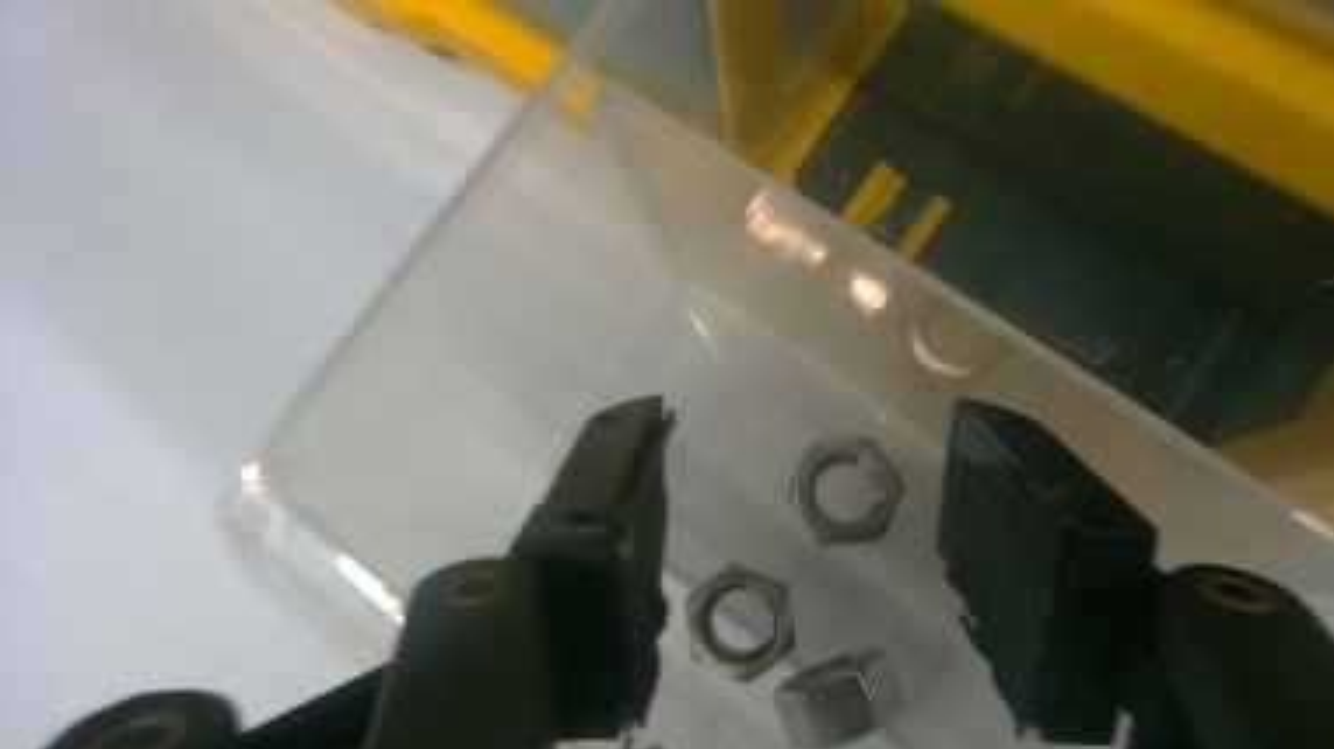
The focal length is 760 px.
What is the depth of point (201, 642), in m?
0.19
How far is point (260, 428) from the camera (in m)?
0.20
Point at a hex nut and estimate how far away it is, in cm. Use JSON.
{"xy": [838, 698], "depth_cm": 13.6}
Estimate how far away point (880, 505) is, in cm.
15.4
